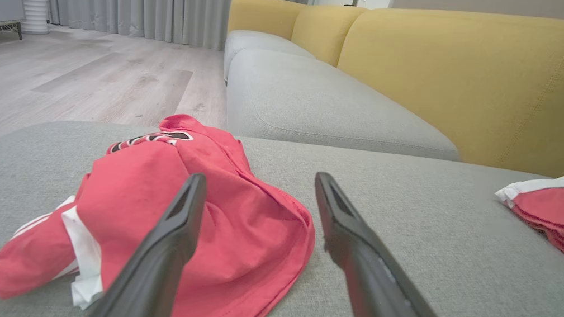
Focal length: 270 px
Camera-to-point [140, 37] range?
123.1 inches
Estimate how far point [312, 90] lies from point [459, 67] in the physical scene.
17.2 inches
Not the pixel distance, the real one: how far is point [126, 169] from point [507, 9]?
54.4 inches
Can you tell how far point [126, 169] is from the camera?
6.4 inches
